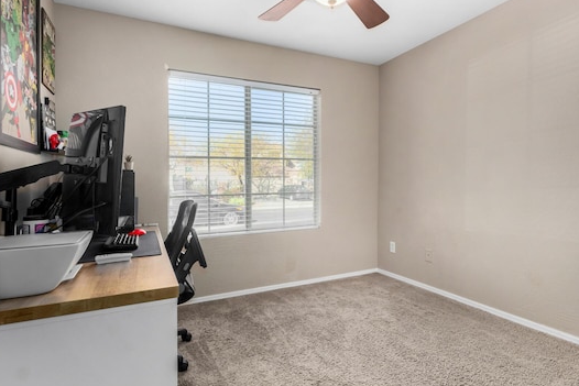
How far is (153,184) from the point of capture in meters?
2.81

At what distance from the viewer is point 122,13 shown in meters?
2.64

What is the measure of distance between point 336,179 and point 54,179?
256cm

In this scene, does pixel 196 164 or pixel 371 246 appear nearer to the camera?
pixel 196 164

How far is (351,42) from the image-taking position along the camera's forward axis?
123 inches

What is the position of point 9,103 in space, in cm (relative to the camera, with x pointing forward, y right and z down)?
(159, -136, -44)

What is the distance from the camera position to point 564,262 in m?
2.13

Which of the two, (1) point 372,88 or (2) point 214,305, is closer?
(2) point 214,305

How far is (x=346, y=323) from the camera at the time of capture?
8.15 ft

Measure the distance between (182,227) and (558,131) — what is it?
8.74ft

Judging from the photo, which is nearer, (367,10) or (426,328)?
(367,10)

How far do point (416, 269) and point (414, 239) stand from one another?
325 millimetres

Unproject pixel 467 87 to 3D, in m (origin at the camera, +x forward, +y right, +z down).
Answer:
(2.75, 1.60, -0.95)

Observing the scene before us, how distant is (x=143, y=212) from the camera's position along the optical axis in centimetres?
279

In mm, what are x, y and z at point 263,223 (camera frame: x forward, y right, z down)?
(3285, -260, 317)

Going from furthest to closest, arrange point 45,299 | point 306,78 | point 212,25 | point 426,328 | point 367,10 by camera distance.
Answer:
1. point 306,78
2. point 212,25
3. point 426,328
4. point 367,10
5. point 45,299

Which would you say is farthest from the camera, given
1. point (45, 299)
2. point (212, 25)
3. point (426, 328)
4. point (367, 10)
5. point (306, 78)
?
point (306, 78)

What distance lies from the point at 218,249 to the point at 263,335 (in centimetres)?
101

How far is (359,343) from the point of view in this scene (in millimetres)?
2183

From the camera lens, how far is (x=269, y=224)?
3.31 metres

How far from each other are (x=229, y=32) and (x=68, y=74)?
4.47 feet

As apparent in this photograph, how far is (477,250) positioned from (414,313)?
80cm

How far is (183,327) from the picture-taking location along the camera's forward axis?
2484 mm
